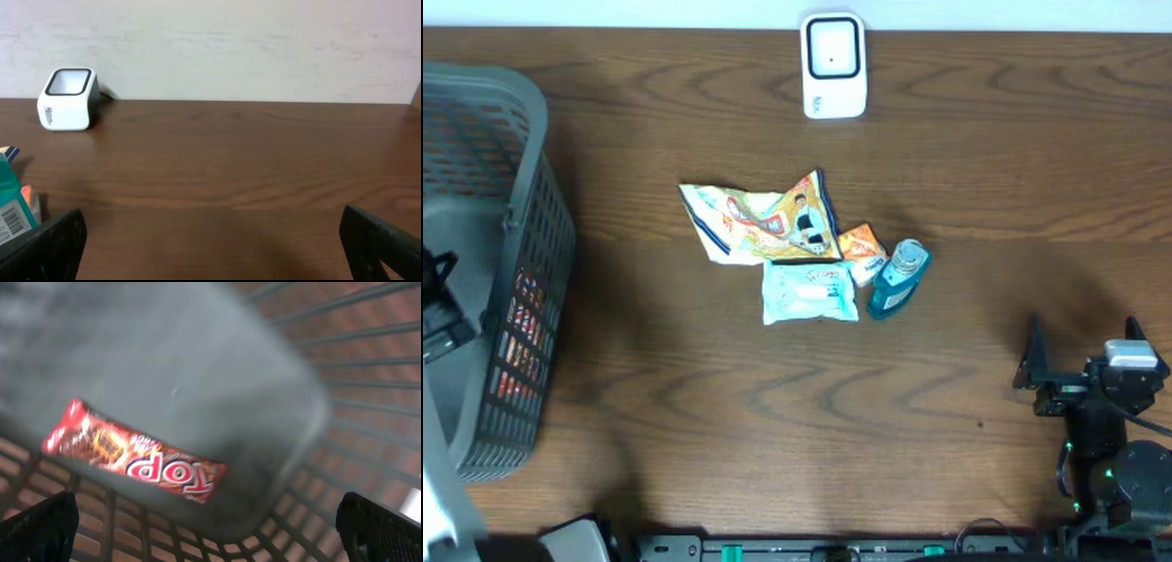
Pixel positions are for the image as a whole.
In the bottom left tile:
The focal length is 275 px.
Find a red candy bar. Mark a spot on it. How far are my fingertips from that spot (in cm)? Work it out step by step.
Where the fingertips would meet: pixel (202, 507), depth ≈ 9.5 cm
Red candy bar: pixel (132, 454), depth ≈ 26.5 cm
Forward = object depth − fingertip depth = 26.5 − 9.5 = 17.0 cm
Right of the fingertips ≈ -7.0 cm
Down from the fingertips ≈ 0.9 cm
Straight-line distance = √(forward² + right² + down²) = √(17.0² + (-7.0)² + 0.9²) = 18.4 cm
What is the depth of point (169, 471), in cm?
28.0
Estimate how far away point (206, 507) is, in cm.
30.6
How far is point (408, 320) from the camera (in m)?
0.181
